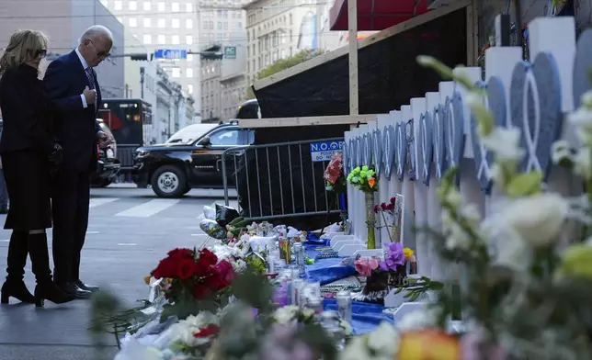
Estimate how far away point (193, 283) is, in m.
3.324
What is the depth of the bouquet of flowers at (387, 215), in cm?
577.0
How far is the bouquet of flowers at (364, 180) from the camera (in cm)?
667.6
